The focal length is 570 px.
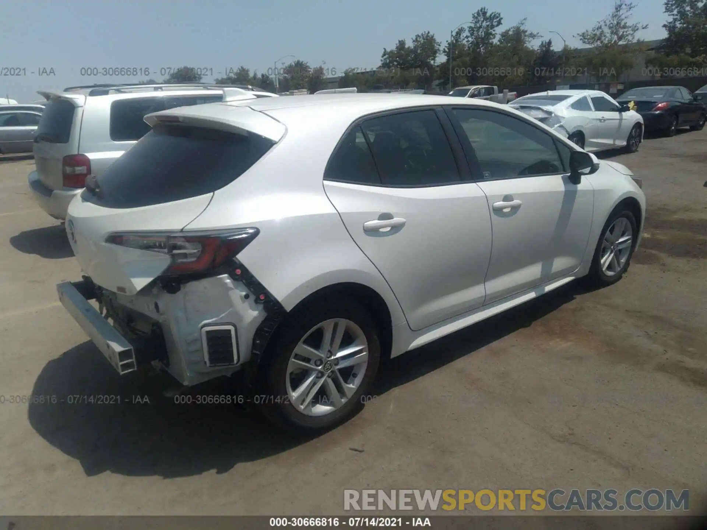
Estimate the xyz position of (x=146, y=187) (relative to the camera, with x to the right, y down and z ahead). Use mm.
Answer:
(-1114, -416, 3055)

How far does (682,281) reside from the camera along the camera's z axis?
18.1 ft

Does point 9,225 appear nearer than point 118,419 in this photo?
No

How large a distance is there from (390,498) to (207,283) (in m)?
1.38

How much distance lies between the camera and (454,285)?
146 inches

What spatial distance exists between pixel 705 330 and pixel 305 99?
3.53 m

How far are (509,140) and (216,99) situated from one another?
4.64 metres

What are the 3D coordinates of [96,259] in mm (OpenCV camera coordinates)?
(-1362, -28, 3012)

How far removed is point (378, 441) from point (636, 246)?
3.63 metres

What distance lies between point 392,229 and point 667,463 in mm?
1906

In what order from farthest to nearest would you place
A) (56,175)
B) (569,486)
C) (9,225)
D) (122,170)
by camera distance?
(9,225), (56,175), (122,170), (569,486)

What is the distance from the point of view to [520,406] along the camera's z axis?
11.5 ft

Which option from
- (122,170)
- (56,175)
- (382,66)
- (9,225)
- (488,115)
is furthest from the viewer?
(382,66)

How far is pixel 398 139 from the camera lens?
3559 mm

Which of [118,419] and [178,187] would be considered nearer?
[178,187]

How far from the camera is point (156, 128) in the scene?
3596 millimetres

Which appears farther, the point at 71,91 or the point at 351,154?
the point at 71,91

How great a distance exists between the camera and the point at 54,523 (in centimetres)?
268

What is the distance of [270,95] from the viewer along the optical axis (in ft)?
24.9

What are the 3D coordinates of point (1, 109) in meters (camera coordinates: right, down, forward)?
(-11.02, -4.87, 17.80)

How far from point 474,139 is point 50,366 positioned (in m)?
3.45

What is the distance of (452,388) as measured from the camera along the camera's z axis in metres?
3.73

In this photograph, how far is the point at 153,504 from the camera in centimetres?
277
